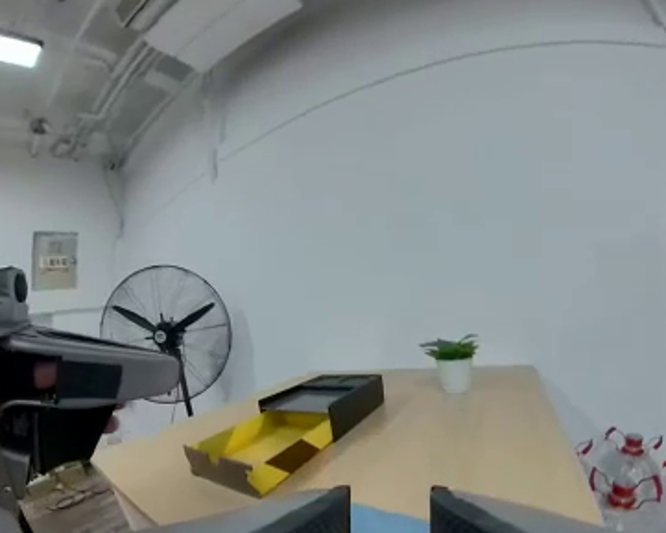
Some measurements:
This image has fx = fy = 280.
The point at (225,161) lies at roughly 184 cm from the camera.
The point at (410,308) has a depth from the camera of 108 cm.
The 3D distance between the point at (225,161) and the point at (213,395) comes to 150 cm.
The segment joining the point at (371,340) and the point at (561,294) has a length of 77 cm.
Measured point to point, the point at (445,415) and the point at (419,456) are 18 cm apart.
